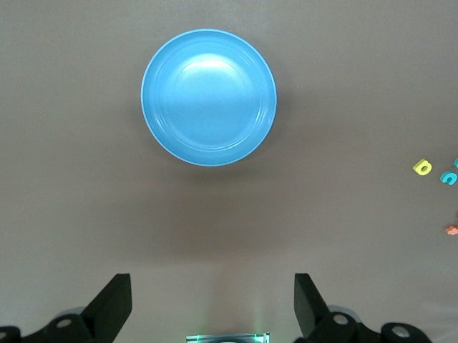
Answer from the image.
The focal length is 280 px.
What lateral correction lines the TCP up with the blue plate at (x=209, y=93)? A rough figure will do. Left: 23mm.
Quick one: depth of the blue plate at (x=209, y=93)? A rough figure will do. Approximately 418mm.
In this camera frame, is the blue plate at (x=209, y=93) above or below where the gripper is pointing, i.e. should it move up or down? Up.
